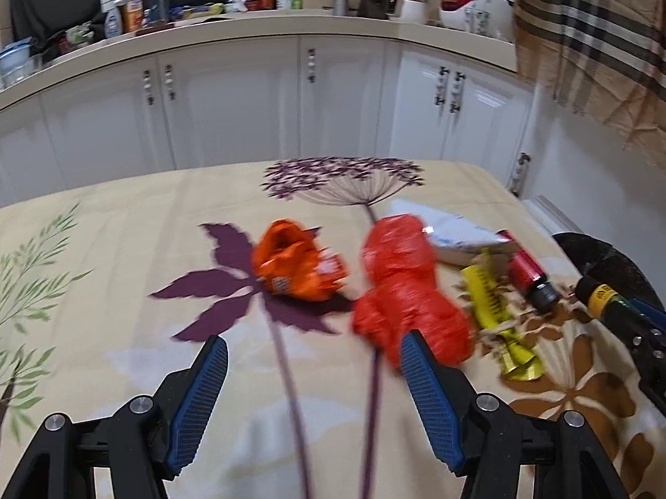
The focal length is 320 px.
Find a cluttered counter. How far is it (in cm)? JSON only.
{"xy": [257, 20], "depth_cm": 73.9}
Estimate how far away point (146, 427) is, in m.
0.066
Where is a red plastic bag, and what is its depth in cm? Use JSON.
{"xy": [406, 290], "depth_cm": 15.4}
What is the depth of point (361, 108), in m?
1.044
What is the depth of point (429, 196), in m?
0.295
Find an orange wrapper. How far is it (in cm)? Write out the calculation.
Pixel: (296, 264)
Edge pixels: (265, 232), (327, 300)
Size in pixels = sqrt((327 - 265)^2 + (300 - 232)^2) = 92 px
Physical size ≈ 5.6 cm
Depth = focal length * physical size / size in pixels = 320 * 5.6 / 92 = 19.5 cm
